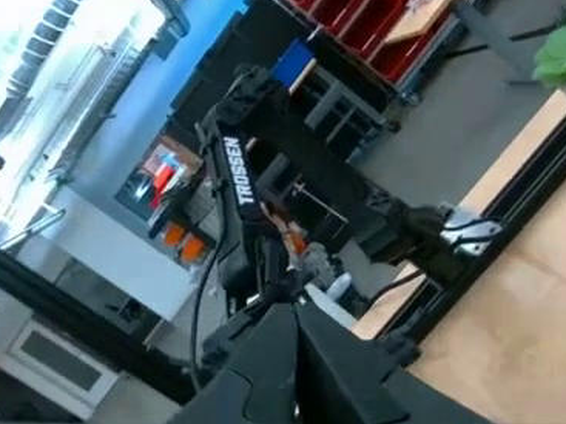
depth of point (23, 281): 24.6 in
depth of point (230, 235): 21.0 in
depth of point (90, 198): 182.7 in
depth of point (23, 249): 182.2 in
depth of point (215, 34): 177.3 in
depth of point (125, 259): 190.3 in
